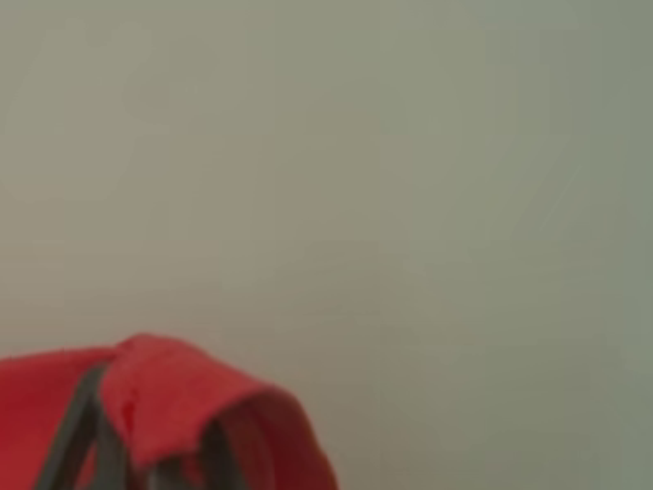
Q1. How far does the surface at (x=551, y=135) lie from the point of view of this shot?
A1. 18.2 cm

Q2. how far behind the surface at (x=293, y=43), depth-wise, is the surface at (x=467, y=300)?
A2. 3.2 cm

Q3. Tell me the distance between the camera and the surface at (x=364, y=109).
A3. 17.5 cm

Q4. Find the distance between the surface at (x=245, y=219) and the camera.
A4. 18.1 cm

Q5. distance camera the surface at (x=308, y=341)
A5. 19.6 cm

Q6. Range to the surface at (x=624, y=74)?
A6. 17.8 cm

